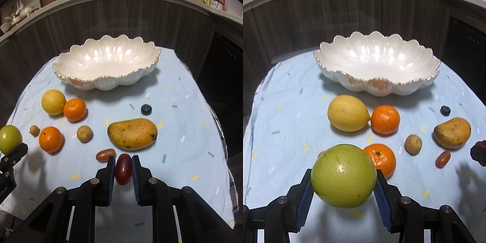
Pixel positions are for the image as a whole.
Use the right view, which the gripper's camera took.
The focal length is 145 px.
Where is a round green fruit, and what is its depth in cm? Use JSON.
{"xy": [343, 176], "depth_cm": 8.3}
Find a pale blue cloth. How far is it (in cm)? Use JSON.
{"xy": [289, 126], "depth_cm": 24.2}
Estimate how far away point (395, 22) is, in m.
0.520
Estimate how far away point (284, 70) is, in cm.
37.1
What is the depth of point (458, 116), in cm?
22.4
